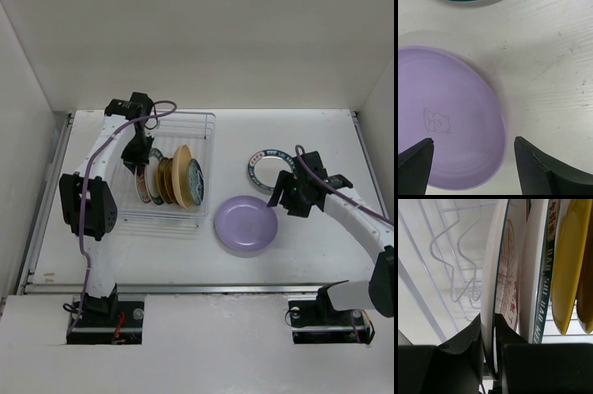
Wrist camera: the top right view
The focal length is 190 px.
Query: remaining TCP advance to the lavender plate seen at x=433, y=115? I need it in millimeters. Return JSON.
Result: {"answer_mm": 83}
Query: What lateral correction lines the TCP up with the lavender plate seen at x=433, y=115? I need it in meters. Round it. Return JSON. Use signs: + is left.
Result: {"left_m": 0.06}
